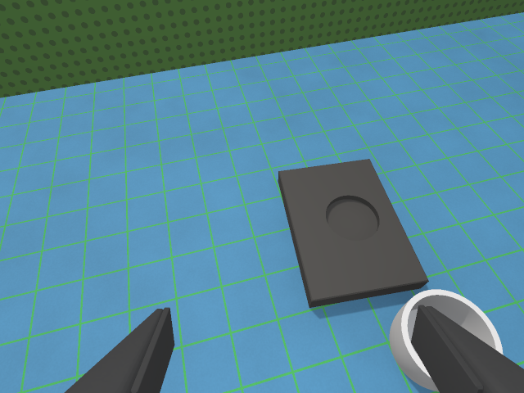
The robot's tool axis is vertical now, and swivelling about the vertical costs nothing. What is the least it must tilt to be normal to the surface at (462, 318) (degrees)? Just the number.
86

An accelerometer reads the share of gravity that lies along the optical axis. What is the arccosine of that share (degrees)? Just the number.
35

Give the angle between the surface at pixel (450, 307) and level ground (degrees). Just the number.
87

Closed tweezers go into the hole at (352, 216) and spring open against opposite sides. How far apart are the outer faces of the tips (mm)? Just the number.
27

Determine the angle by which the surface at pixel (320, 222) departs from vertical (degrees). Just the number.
90

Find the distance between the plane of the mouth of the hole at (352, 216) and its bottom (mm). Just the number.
4

